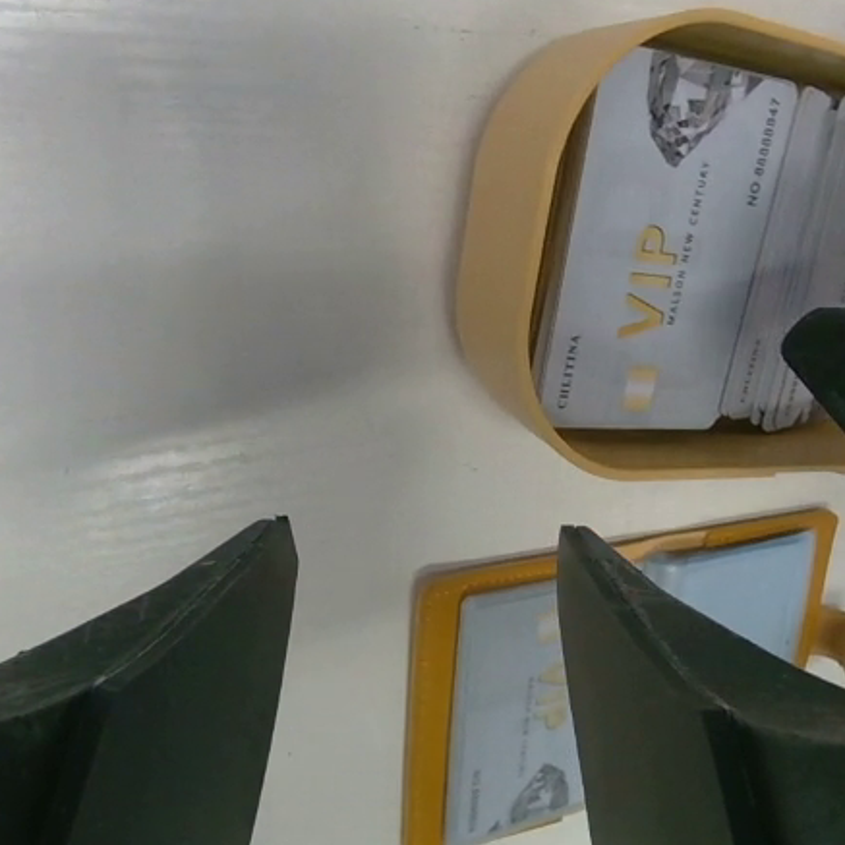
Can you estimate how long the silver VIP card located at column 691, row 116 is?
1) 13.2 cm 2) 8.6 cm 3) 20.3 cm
2
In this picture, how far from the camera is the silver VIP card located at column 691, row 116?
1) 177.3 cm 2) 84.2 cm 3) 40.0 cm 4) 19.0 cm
4
